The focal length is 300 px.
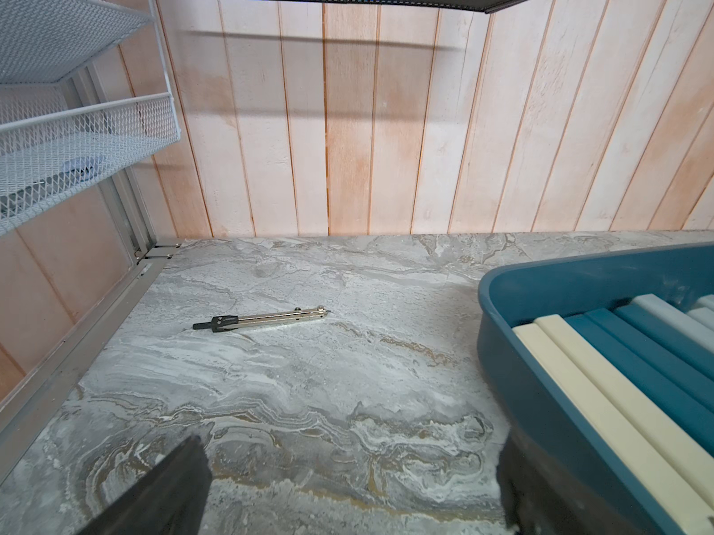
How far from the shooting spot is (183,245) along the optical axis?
0.416m

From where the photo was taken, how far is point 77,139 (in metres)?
0.250

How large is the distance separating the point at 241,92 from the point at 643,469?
48.0 centimetres

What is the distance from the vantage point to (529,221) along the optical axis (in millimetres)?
494

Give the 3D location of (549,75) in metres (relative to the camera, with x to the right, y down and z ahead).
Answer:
(0.254, -0.238, 0.402)

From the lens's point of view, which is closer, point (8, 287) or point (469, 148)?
point (8, 287)

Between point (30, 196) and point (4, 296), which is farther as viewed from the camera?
point (4, 296)

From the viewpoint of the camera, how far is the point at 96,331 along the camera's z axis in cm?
29.1

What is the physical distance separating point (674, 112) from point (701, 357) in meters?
0.400

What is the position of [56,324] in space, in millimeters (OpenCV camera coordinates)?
(-302, 53, 299)

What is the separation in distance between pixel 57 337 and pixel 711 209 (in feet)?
3.116

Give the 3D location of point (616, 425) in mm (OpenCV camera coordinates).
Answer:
(164, 94, 189)

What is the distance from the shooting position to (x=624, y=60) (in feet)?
1.329

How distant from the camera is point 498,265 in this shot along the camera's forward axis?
39.0 centimetres

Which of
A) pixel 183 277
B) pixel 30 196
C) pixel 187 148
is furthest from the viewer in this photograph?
pixel 187 148

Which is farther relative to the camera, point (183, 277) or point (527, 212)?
point (527, 212)

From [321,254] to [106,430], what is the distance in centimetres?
26.2

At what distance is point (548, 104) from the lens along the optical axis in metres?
0.419

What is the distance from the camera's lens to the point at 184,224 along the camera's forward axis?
43.8 centimetres

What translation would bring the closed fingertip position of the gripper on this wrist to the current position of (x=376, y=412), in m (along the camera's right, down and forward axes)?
(0.016, 0.053, 0.135)

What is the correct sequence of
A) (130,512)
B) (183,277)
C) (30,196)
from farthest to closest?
(183,277), (30,196), (130,512)

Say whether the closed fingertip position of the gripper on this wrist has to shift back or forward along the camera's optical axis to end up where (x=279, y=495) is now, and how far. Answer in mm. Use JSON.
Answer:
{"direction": "forward", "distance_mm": 90}

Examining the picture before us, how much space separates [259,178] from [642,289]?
1.469ft

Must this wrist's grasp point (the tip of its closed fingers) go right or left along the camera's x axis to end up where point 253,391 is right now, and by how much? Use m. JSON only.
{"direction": "left", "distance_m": 0.083}

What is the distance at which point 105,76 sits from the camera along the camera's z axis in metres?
0.351

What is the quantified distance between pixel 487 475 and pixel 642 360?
15.5cm

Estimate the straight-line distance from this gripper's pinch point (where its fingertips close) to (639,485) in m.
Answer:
0.128
